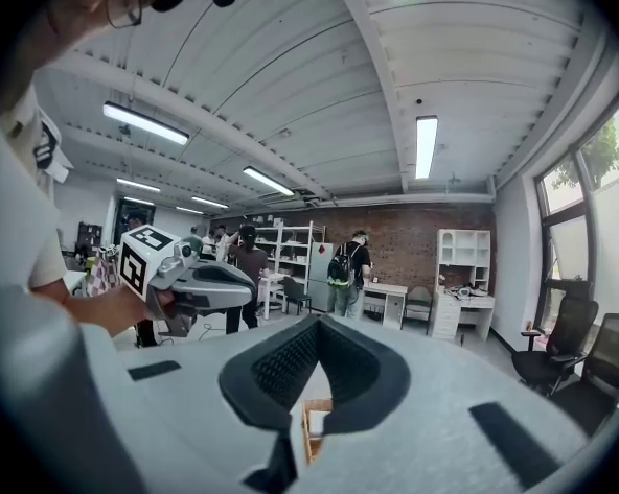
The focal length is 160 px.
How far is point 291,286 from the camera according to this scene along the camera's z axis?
287.6 cm

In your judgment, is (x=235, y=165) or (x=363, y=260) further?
(x=235, y=165)

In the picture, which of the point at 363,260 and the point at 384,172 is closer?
the point at 363,260

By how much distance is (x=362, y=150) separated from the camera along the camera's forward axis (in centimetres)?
210.0

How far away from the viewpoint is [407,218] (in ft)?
9.82

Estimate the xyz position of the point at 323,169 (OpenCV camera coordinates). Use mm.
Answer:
(265, -1503, 2856)

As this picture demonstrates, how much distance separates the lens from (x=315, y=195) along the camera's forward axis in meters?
3.93

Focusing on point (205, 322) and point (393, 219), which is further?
point (393, 219)

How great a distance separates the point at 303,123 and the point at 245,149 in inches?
39.42

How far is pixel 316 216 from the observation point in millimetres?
4362

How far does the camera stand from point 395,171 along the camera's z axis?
2.51 meters

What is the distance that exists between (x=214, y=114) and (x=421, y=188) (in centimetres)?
398.0

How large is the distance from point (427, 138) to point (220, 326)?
371.2cm

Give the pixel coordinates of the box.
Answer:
(314,424)

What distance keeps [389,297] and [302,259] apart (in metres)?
2.07

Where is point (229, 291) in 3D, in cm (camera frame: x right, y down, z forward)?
(-10.1, 5.7, 18.6)

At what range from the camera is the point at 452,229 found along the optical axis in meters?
2.45

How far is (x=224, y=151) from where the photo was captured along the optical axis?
7.870 feet
